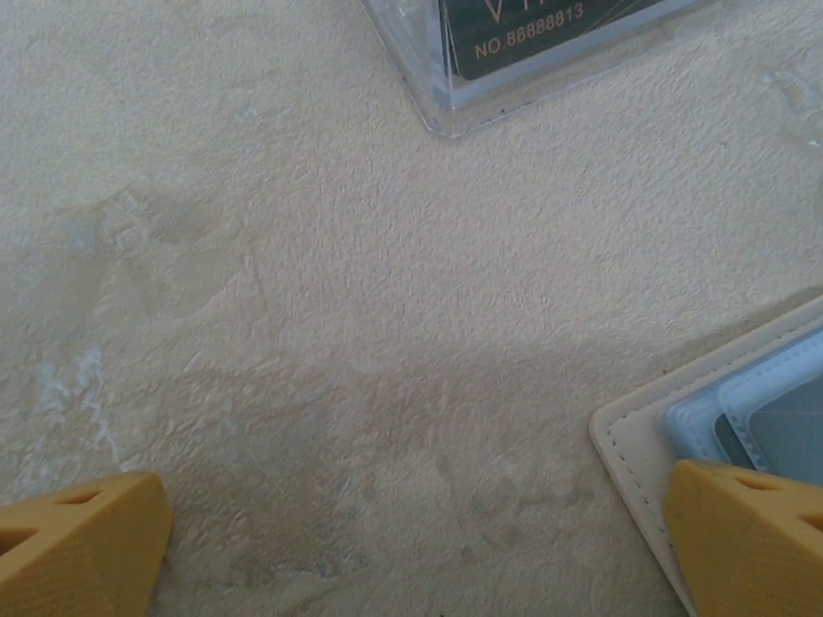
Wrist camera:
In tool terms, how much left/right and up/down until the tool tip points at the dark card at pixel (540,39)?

Jog 0.027 m right and 0.076 m up.

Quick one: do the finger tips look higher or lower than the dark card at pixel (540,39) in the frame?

In the frame, the finger tips appear lower than the dark card at pixel (540,39).

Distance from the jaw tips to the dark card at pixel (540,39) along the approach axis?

0.049 m forward.

